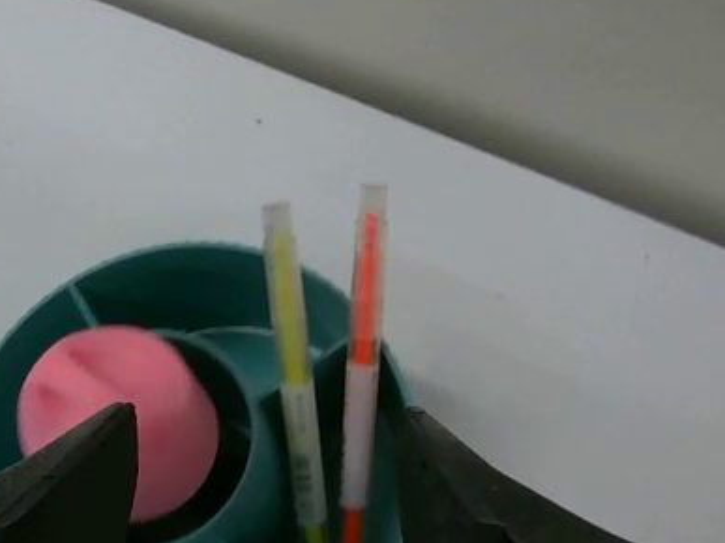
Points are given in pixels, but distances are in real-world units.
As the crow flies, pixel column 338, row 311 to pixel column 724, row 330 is 18.3 cm.
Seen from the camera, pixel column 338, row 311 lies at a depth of 23.7 cm.
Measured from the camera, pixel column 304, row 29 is 39.0 cm away.
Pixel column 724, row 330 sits 32.4 cm from the camera.
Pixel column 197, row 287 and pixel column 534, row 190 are 17.8 cm apart.
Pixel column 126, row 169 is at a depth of 38.2 cm.
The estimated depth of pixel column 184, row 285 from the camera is 25.8 cm.
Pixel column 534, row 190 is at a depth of 36.1 cm.
